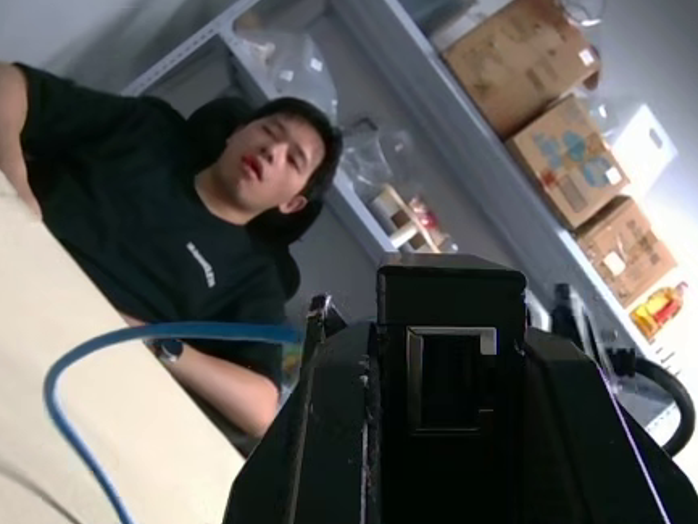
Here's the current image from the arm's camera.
How far is the spot at (521, 392) from where the picture was taken (mm)? Reply in plain English.
Answer: I'd estimate 85 millimeters.
Pick the nearer of the spot at (421, 329) and the spot at (589, 474). Reply in plain English.
Answer: Looks like the spot at (589, 474).
distance camera the spot at (429, 428)
Measure in mm. Reply in plain English.
Answer: The spot at (429, 428) sits about 84 millimeters away.
What depth would a depth sensor at the camera report for the spot at (458, 426) (mm)? Reply in plain English.
Answer: 84 millimeters or so.
Distance of the spot at (521, 286) from the lens (mm)? Reply in plain English.
Answer: 90 millimeters or so.
Give the depth of the spot at (448, 384) relative to the camera. Measure in mm. Reply in plain English.
Answer: It's 85 millimeters away.
Let me check the distance from the spot at (429, 428) to the spot at (521, 392). Measure in mm. Reply in plain English.
Answer: My estimate is 13 millimeters.
